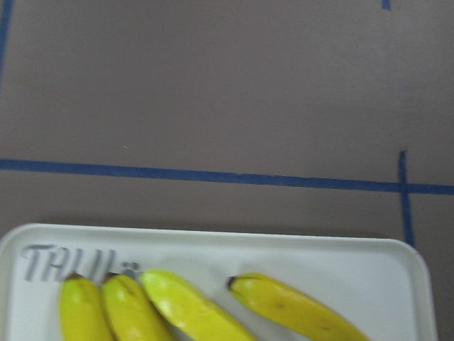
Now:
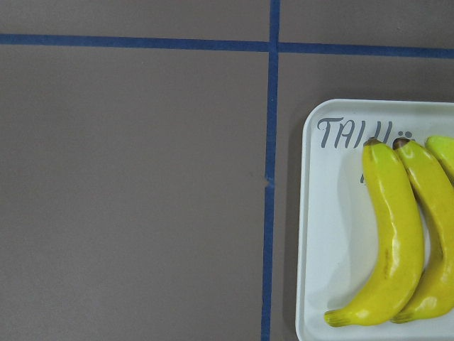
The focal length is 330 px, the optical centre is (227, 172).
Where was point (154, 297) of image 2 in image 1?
out of view
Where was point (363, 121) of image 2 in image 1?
[79, 250]
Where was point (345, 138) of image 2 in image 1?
[55, 269]
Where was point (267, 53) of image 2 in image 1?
out of view
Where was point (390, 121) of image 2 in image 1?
[113, 250]
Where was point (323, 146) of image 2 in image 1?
[27, 279]
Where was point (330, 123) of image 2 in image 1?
[39, 251]
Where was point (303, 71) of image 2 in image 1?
[15, 192]
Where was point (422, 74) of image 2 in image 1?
[153, 197]
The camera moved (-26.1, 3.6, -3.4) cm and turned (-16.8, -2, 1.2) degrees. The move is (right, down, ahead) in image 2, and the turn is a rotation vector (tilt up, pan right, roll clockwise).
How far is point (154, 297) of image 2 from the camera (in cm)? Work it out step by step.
Same point in image 1: out of view, so can't triangulate
Depth by eye: about 34.8 cm
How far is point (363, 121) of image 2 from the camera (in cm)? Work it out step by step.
Same point in image 1: (79, 250)
Lens distortion: small
With the camera's turn undone = (79, 250) rotated by (16.8, 2, -1.2) degrees = (97, 154)
Shift in x = 97 - 363 = -266 px
Pixels from centre = 97 - 227 = -130 px
Depth = (focal length * move right - pixels from centre * move ahead) / shift = (330 * (-26.1) - (-130) * (-3.4)) / (-266) = (-8613 - 442) / (-266) = -9055 / (-266) = 34.0 cm
